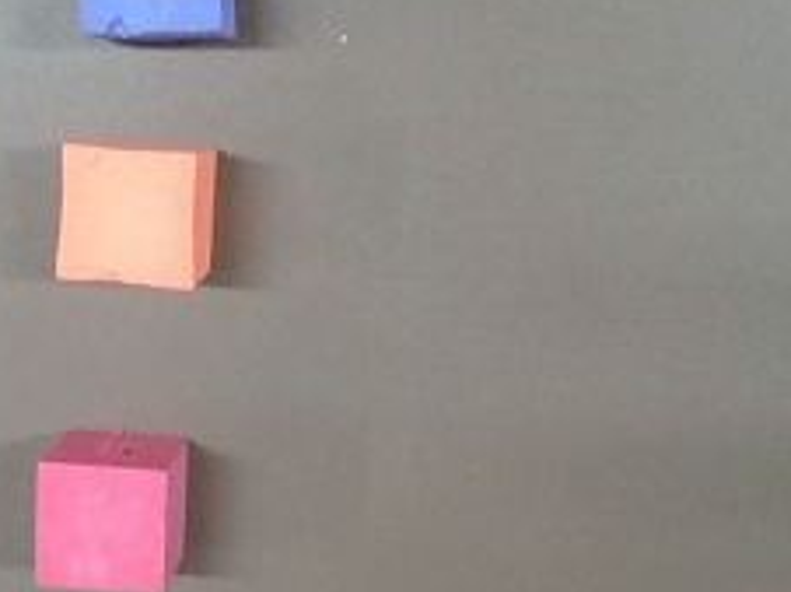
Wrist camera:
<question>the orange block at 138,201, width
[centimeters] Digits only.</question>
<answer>6.6</answer>
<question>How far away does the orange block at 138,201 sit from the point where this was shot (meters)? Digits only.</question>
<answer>0.593</answer>
